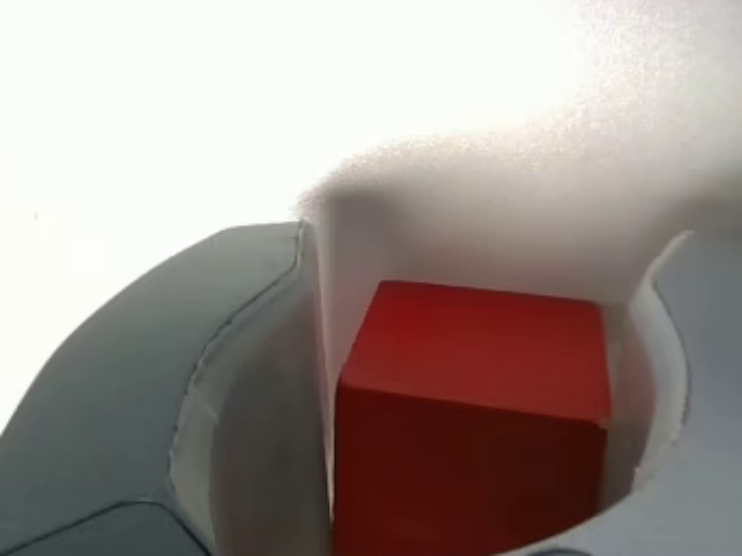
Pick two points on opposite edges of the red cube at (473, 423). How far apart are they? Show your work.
Physical size: about 3.8 cm
Edge pixels: (337, 423), (606, 423)
Apparent size = 606 - 337 = 269 px
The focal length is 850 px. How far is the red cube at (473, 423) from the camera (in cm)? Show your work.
Distance = focal length * physical size / apparent size = 850 * 3.8 / 269 = 12.0 cm
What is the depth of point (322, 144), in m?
0.151
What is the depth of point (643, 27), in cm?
12.9
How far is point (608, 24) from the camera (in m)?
0.130
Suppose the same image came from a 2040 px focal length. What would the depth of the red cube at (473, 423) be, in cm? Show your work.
Distance = focal length * physical size / apparent size = 2040 * 3.8 / 269 = 28.8 cm
